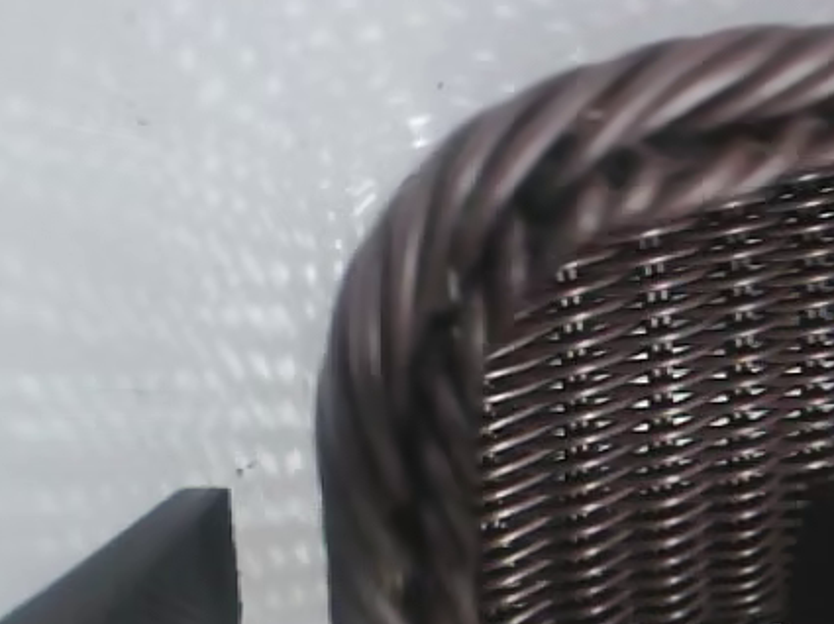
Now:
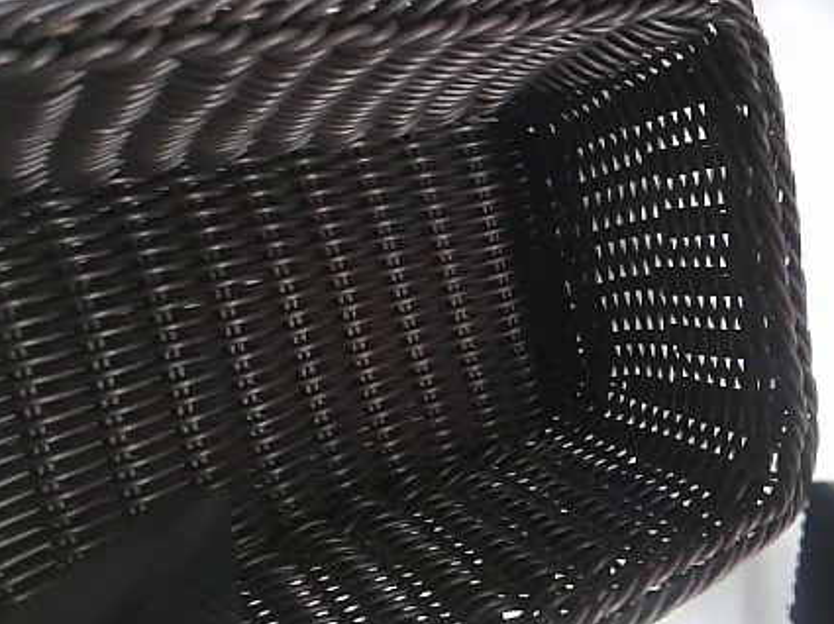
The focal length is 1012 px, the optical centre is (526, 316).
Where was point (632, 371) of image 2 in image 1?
out of view
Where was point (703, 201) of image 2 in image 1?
out of view
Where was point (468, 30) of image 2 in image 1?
out of view
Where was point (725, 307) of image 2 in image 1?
out of view
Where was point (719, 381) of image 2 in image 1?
out of view
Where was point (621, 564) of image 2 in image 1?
out of view
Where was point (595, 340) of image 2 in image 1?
out of view
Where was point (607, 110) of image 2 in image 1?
out of view
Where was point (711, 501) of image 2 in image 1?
out of view
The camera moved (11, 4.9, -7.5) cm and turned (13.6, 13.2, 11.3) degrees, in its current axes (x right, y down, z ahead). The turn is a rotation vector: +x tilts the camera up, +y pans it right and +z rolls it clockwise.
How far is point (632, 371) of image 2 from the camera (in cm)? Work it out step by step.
Same point in image 1: out of view, so can't triangulate
Estimated depth ~ 38.8 cm
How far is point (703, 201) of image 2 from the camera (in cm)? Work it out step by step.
Same point in image 1: out of view, so can't triangulate
Estimated depth ~ 34.1 cm
